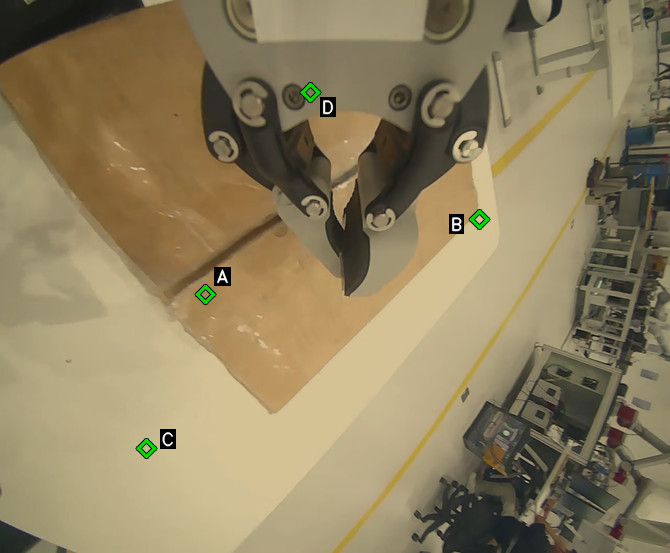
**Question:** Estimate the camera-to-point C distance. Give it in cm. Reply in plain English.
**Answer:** I'd estimate 28.3 cm.

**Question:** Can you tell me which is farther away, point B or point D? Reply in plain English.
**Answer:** Point B is the more distant one.

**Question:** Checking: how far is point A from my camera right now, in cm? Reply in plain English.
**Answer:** Roughly 14.7 cm from the viewpoint.

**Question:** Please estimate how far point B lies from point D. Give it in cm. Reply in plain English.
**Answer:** About 67.3 cm apart.

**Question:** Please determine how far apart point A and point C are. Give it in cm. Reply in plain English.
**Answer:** Just about 28.8 cm.

